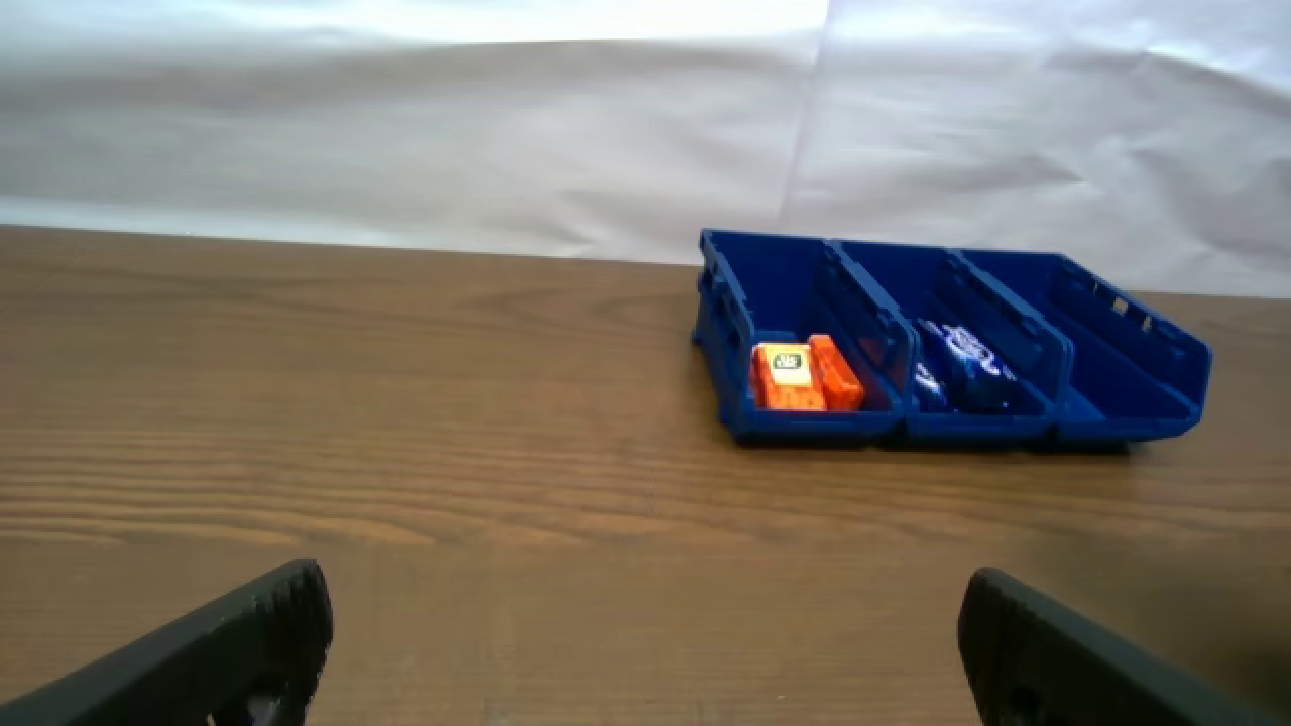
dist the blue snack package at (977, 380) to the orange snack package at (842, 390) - 8.5cm
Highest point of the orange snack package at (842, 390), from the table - 4.1cm
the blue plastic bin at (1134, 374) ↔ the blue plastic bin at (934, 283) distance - 14.3cm
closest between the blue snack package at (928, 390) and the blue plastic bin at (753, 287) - the blue snack package
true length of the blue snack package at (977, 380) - 8.6cm
